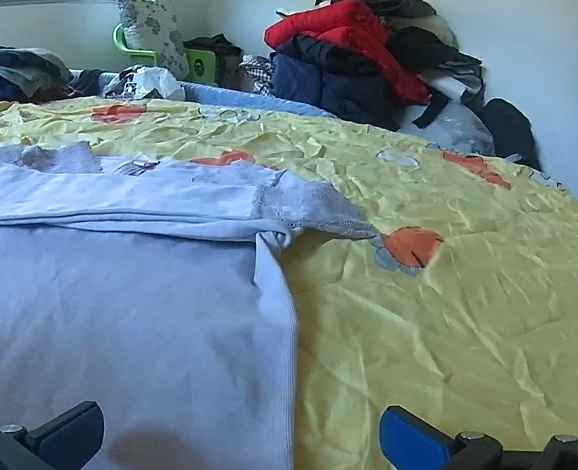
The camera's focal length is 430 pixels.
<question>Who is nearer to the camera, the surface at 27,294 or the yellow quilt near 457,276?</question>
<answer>surface at 27,294</answer>
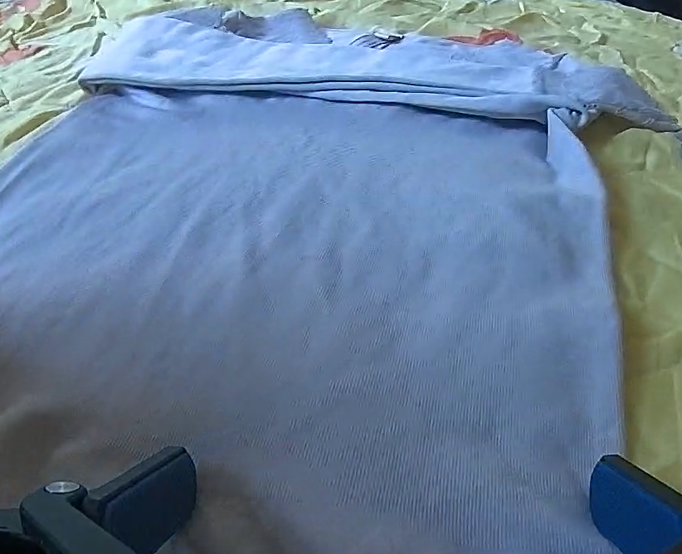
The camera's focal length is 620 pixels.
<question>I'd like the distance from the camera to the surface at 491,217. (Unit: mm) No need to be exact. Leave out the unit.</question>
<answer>237</answer>
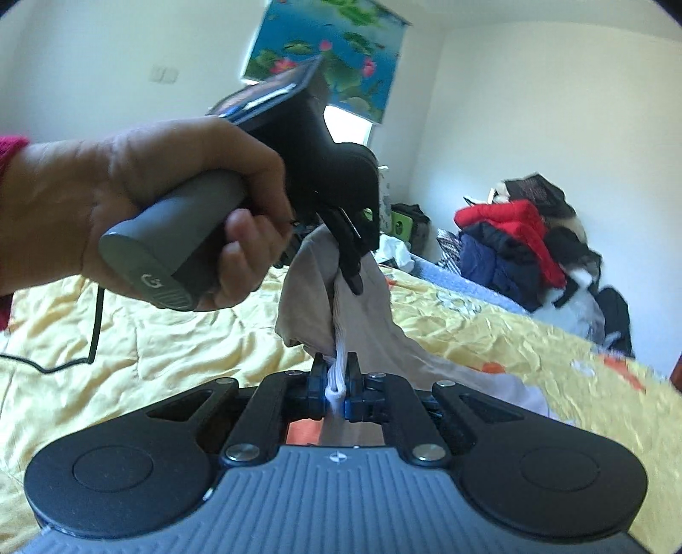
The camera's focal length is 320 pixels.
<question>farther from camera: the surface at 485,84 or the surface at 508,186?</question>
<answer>surface at 485,84</answer>
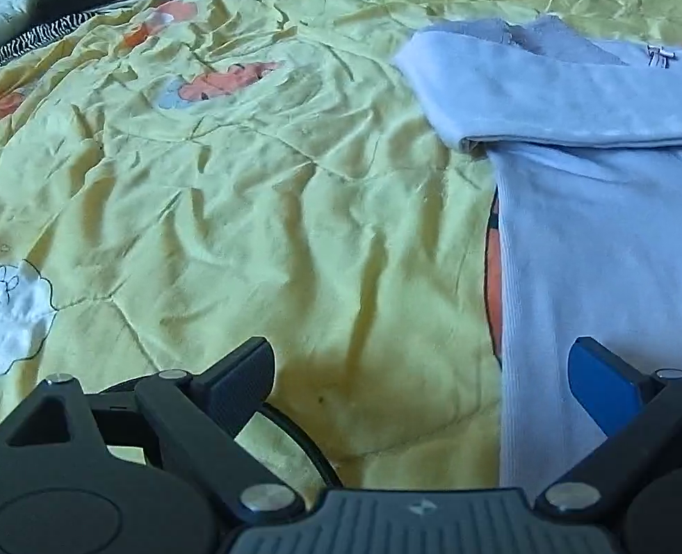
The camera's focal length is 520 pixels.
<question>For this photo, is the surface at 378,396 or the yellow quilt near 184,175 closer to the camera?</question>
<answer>surface at 378,396</answer>
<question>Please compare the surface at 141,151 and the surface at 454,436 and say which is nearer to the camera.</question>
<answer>surface at 454,436</answer>
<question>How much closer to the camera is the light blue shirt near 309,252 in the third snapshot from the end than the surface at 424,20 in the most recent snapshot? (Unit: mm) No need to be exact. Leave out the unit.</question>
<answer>174</answer>
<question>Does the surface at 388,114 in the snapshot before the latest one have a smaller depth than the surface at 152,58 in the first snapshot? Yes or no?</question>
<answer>no</answer>
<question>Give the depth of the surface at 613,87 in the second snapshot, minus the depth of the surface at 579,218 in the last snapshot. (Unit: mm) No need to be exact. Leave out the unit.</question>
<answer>144</answer>
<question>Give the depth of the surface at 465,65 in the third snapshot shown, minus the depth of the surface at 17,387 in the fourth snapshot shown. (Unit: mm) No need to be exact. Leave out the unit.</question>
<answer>2047</answer>
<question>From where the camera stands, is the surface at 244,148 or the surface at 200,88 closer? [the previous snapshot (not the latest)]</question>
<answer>surface at 244,148</answer>
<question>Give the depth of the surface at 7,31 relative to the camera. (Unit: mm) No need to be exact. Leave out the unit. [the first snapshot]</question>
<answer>1677</answer>
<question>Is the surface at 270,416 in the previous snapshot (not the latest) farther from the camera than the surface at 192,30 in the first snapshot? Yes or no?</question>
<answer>no</answer>
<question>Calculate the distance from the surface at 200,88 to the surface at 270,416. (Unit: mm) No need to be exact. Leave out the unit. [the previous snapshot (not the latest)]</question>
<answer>2159</answer>
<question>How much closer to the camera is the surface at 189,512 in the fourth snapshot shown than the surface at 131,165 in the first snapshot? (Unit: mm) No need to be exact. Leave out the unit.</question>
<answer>347</answer>
